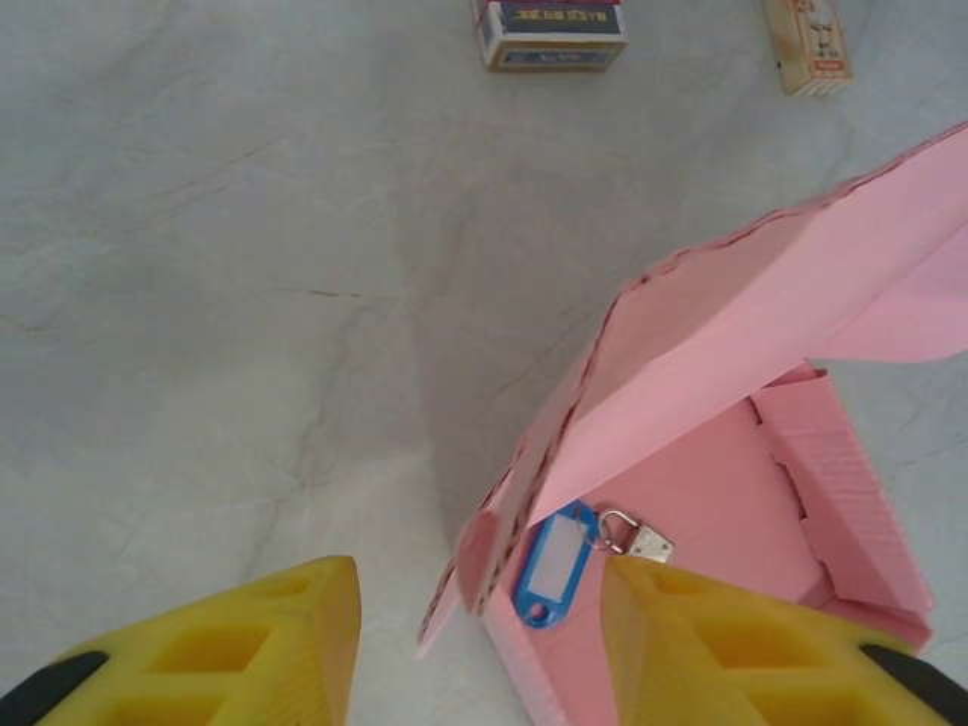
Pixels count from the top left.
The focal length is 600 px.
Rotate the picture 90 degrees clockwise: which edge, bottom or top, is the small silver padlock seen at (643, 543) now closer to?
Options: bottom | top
bottom
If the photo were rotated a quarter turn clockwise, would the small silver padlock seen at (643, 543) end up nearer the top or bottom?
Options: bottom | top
bottom
